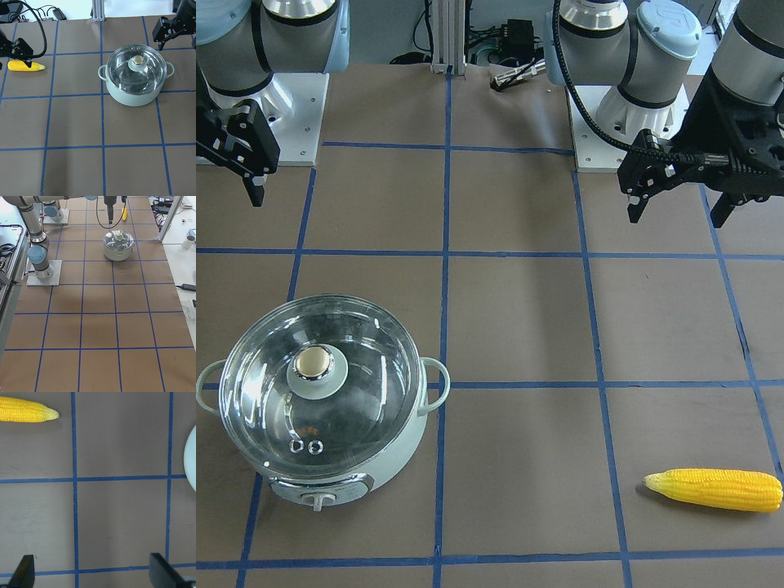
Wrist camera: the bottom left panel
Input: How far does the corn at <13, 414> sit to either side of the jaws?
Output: 0.146 m to the left
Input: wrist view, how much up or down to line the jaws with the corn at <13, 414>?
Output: 0.194 m up
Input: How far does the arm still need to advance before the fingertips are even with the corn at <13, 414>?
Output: around 0.267 m
